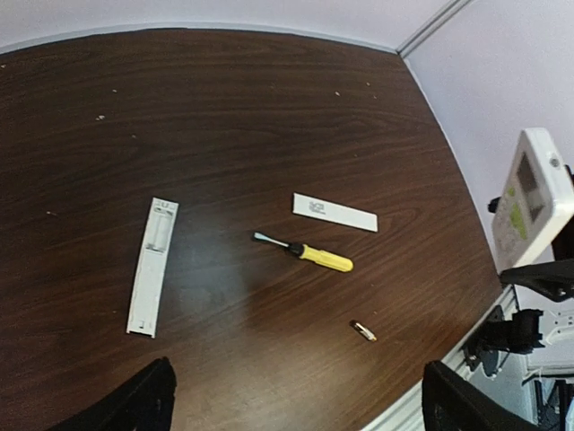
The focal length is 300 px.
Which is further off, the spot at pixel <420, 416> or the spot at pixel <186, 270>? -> Between the spot at pixel <186, 270> and the spot at pixel <420, 416>, the one that lies farther from the camera is the spot at pixel <420, 416>.
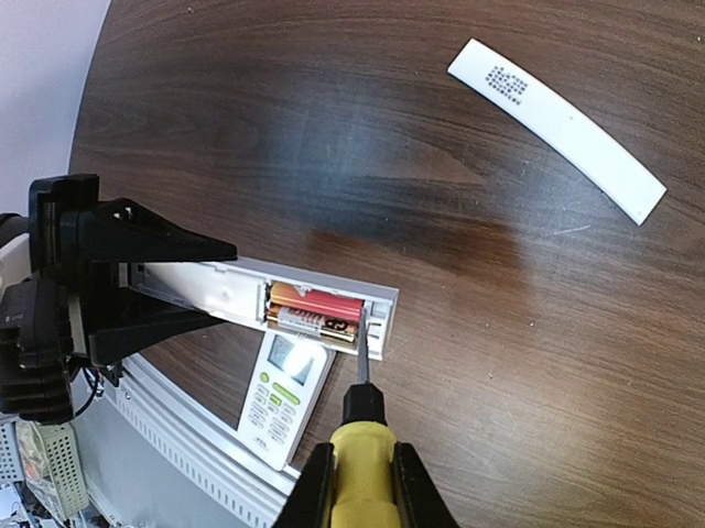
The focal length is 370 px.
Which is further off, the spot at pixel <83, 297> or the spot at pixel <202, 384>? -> Between the spot at pixel <202, 384> and the spot at pixel <83, 297>, the one that lies farther from the camera is the spot at pixel <202, 384>.
